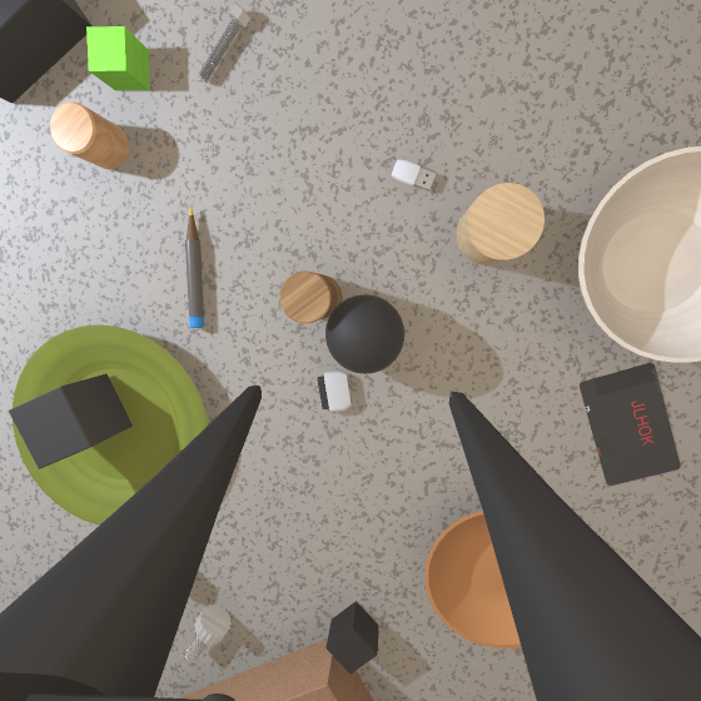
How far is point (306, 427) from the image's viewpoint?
0.336 meters

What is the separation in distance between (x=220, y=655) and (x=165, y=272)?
1.149ft

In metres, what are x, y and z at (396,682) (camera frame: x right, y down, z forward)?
(0.041, 0.295, 0.360)

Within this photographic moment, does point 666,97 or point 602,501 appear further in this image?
point 602,501

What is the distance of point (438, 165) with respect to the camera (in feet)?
0.973

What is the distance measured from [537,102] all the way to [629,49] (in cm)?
6.5

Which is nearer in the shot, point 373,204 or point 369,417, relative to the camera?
point 373,204

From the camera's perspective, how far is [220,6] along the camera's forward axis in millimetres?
297

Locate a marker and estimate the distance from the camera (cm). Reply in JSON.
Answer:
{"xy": [194, 274], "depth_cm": 31.7}

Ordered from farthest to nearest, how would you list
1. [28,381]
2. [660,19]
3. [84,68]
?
[28,381], [84,68], [660,19]

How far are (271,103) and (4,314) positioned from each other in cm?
28.9

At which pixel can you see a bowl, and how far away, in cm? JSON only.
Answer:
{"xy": [649, 259], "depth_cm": 28.6}

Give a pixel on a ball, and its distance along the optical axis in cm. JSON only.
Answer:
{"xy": [364, 333], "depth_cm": 26.3}

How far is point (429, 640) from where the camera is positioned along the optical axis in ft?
1.150

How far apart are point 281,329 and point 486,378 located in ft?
0.545

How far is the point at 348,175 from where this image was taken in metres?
0.304

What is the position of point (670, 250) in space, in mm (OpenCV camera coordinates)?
(224, -70, 284)

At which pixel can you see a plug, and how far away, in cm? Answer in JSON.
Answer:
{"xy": [334, 391], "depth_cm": 31.9}

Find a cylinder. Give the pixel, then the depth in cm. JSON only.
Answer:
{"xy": [309, 297], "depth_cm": 26.2}

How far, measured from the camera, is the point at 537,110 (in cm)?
28.4

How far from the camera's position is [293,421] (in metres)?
0.336

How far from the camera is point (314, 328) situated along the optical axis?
1.061ft
